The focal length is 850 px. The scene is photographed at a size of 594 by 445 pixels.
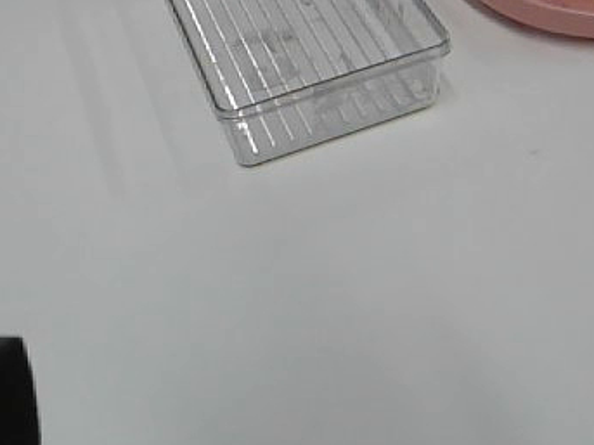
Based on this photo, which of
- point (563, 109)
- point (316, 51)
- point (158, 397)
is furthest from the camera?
point (316, 51)

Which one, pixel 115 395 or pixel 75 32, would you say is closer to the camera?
pixel 115 395

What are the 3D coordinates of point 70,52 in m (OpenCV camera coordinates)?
(-0.142, -0.107, 0.542)

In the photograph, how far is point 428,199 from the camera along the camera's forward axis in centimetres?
44.7

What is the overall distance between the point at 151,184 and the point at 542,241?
0.210 meters

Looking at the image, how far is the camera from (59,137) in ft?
1.634

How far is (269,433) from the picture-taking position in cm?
37.8

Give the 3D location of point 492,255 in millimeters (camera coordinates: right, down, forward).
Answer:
(97, 16, 421)

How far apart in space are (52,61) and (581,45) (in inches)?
12.82

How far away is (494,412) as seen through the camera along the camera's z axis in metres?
0.373

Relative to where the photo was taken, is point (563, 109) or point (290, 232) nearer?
point (290, 232)

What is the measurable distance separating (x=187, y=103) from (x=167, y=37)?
0.063 m

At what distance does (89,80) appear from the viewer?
52.5cm

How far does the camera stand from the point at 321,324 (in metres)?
0.407

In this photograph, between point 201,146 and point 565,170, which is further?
point 201,146

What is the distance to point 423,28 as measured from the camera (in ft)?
1.574

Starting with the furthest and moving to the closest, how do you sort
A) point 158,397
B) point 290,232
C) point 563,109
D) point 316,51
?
point 316,51 → point 563,109 → point 290,232 → point 158,397

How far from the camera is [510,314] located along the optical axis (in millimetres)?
401

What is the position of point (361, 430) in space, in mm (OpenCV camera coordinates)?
(28, 89, 374)

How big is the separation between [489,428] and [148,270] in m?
0.182

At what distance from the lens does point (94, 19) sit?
56.0cm

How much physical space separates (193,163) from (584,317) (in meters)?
0.222

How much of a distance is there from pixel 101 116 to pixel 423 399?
0.831 feet
